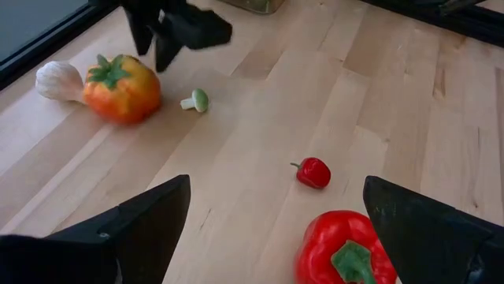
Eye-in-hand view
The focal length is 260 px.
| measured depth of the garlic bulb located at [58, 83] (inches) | 11.5 |
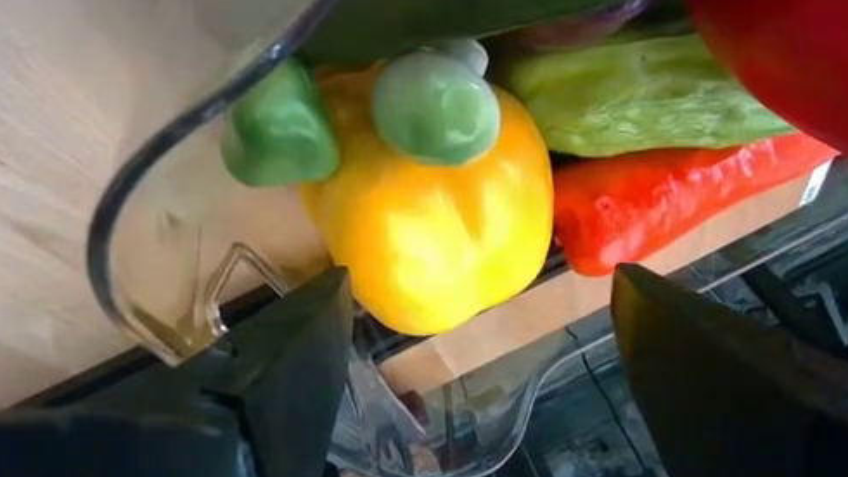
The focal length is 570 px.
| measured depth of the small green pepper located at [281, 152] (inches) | 4.6 |
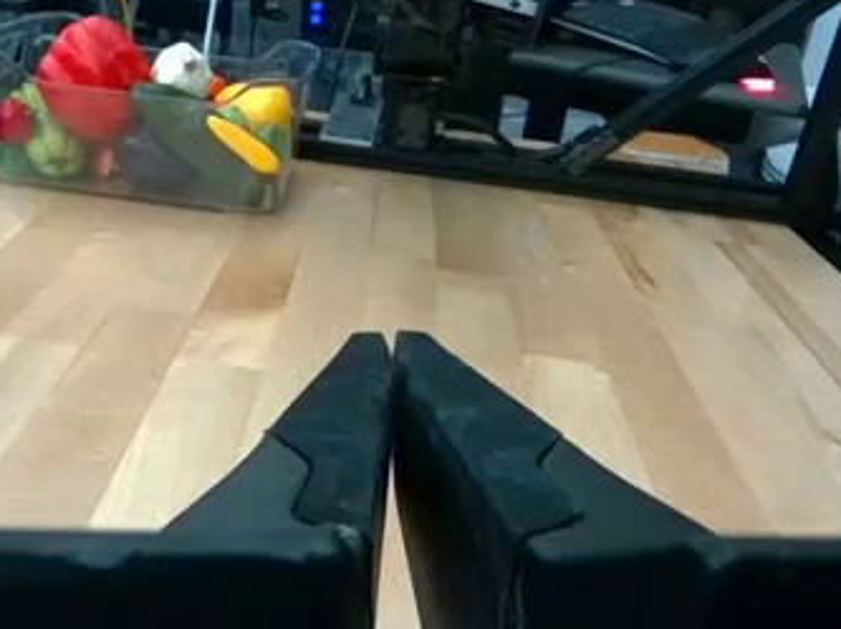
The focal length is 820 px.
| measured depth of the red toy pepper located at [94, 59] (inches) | 24.0 |
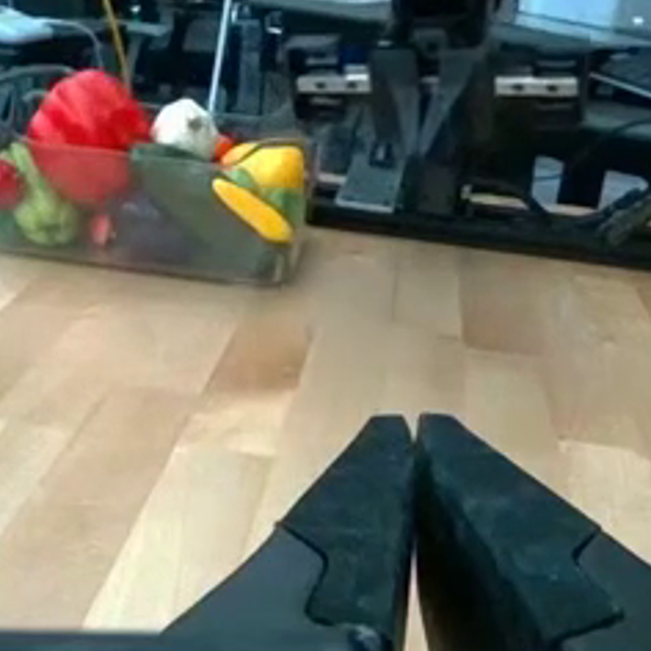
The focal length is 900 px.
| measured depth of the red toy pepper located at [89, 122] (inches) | 24.0 |
